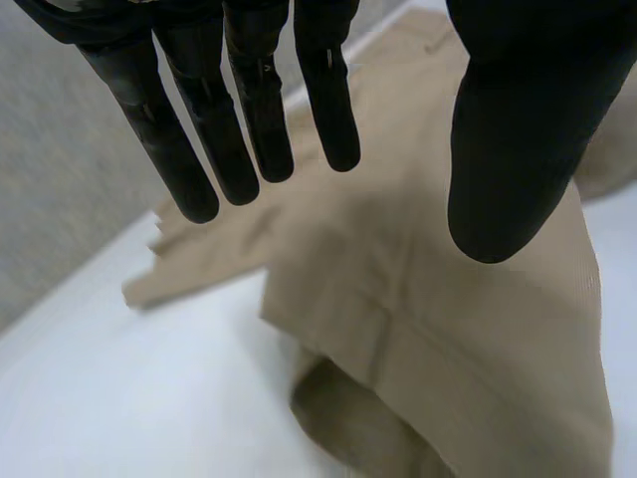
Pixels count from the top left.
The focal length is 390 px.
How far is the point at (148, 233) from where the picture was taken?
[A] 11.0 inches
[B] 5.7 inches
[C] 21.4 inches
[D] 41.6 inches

C

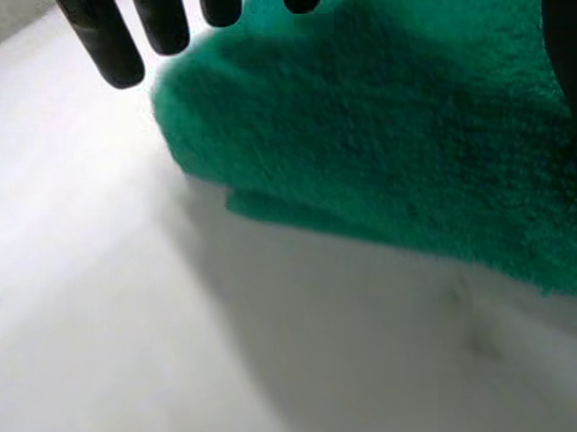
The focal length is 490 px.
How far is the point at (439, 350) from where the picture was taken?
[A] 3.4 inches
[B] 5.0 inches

B

